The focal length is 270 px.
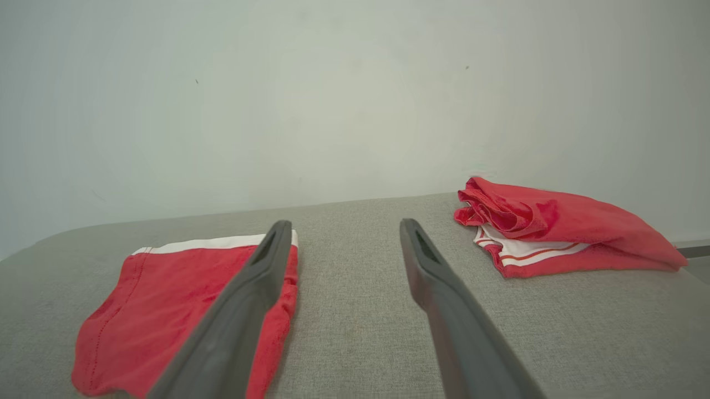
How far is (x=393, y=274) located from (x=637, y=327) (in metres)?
0.212

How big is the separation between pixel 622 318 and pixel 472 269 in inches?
5.04

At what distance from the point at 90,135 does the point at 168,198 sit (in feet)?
0.757

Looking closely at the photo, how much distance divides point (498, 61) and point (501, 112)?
0.098m

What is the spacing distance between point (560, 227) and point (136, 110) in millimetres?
837

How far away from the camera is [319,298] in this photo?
272 mm

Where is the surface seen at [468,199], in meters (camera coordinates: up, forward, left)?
(0.028, 0.368, -0.154)

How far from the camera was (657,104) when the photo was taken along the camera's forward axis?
538mm

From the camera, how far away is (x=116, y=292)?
9.76 inches

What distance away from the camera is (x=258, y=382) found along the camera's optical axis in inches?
7.39

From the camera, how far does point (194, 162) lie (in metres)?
0.656

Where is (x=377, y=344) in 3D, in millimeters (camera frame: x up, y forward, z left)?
(-104, 224, -18)

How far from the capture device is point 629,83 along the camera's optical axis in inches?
20.69

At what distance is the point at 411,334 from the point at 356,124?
48.6 cm

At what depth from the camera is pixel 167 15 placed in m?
0.524

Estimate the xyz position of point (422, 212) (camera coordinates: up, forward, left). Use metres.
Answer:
(0.012, 0.415, -0.102)

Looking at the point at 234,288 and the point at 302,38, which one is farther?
the point at 302,38

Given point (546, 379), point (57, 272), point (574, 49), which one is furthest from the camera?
point (574, 49)

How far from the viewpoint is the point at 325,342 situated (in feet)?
0.755

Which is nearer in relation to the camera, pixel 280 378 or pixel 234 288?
pixel 234 288

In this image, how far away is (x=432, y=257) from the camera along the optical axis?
9.0 cm

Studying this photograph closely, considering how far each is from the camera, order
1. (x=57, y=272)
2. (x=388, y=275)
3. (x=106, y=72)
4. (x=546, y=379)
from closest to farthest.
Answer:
1. (x=546, y=379)
2. (x=388, y=275)
3. (x=57, y=272)
4. (x=106, y=72)
